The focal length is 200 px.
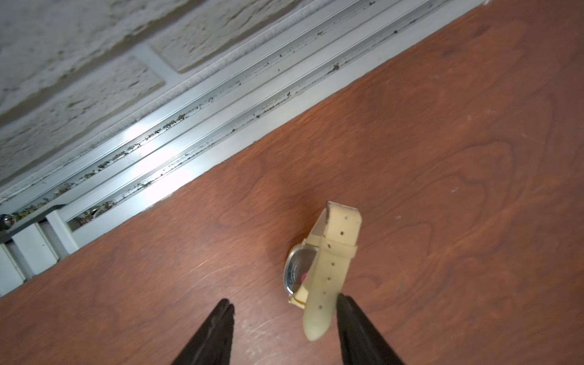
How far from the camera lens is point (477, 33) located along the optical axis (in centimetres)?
15.0

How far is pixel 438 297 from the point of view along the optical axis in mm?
150

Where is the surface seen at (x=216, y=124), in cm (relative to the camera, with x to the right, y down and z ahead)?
(-5.7, -4.5, 16.2)

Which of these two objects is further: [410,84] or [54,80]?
[410,84]

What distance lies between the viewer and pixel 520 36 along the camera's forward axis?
15.0 centimetres

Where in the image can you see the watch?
[330, 268]

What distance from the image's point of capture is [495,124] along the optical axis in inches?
5.89

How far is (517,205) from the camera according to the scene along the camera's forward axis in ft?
0.49

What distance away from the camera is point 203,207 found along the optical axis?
0.15 m

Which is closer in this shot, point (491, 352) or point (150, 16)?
point (150, 16)

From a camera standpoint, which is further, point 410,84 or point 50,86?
point 410,84

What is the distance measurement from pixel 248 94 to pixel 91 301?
185mm

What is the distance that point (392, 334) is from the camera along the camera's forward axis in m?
0.15

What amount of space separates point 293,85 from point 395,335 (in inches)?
7.62

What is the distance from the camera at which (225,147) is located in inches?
6.28

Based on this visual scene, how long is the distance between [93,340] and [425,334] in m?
0.24

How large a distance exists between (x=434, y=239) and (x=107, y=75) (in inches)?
9.22

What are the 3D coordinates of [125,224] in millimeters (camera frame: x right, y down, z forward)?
(-118, 26, 148)
